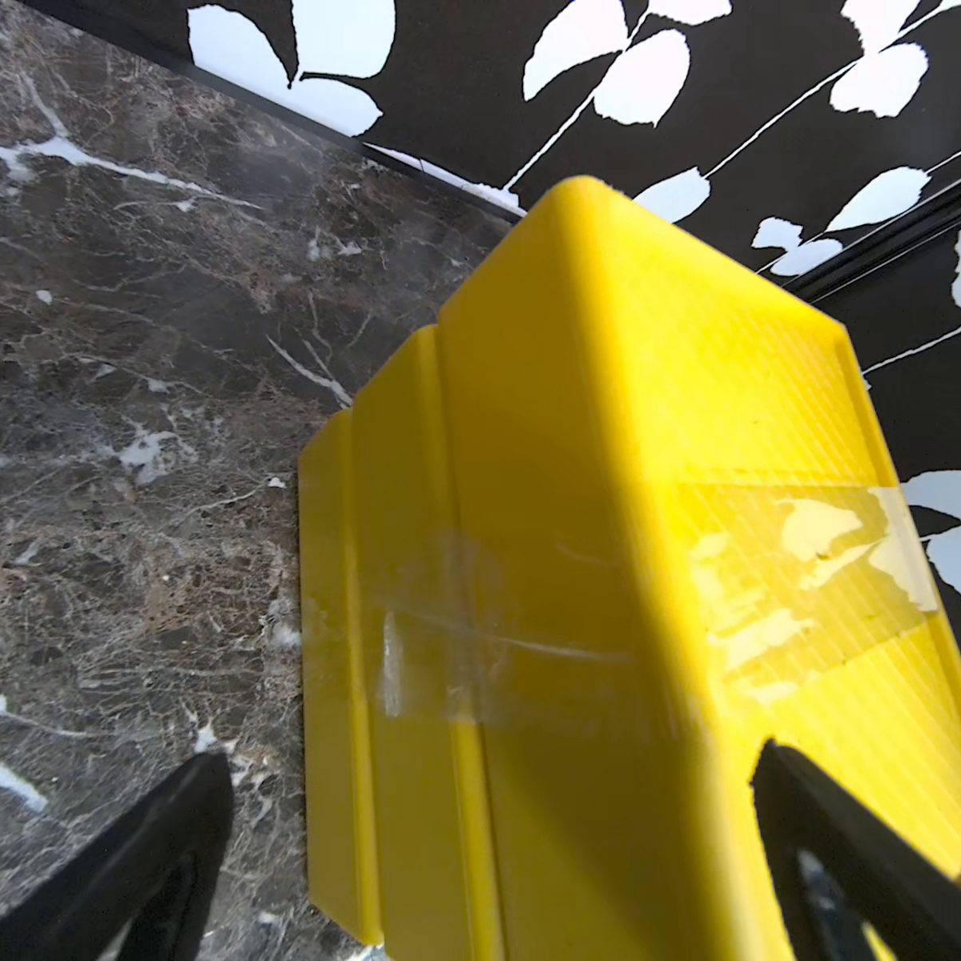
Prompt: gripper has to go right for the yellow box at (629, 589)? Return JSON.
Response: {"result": true}

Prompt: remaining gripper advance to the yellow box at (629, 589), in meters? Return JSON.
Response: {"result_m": 0.032}

